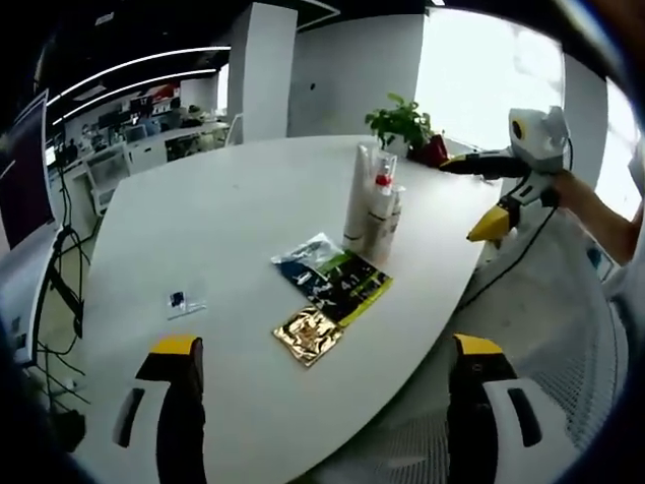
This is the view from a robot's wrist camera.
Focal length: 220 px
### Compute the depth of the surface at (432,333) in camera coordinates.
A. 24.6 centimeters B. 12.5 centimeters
A.

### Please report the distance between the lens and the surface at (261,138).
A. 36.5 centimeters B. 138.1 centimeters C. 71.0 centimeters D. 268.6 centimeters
D.

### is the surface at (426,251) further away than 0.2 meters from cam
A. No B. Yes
B.

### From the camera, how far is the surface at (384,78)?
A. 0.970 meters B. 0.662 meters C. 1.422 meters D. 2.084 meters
D.

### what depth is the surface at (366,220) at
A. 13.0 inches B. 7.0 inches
A.

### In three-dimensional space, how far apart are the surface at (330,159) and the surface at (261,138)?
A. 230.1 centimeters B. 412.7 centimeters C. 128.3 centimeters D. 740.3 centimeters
A.

